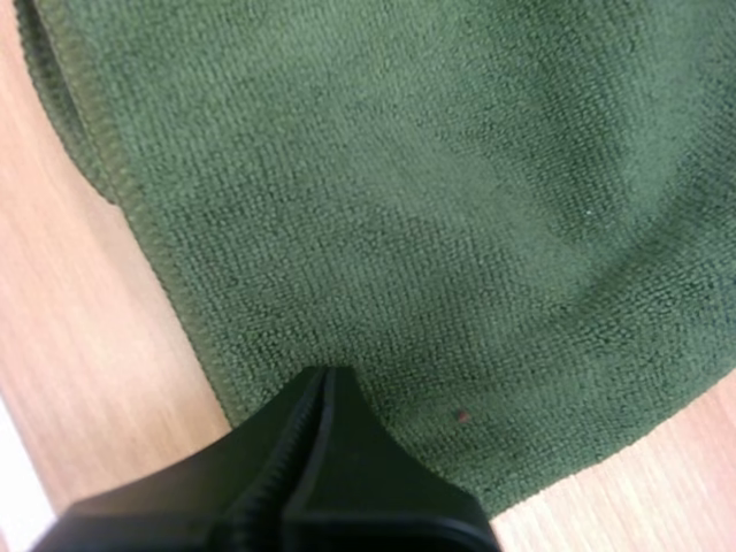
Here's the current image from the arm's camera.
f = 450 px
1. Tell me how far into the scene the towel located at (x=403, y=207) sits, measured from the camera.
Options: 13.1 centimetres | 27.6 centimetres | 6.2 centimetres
13.1 centimetres
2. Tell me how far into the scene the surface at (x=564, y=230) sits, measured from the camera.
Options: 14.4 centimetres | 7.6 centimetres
14.4 centimetres
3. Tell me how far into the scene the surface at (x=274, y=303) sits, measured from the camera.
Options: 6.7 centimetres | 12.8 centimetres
12.8 centimetres
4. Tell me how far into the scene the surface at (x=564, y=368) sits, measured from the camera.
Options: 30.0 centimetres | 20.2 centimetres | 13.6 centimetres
13.6 centimetres
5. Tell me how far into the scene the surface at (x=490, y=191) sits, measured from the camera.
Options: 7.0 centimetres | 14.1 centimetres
14.1 centimetres
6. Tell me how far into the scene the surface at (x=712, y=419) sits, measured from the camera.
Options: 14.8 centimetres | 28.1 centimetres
14.8 centimetres
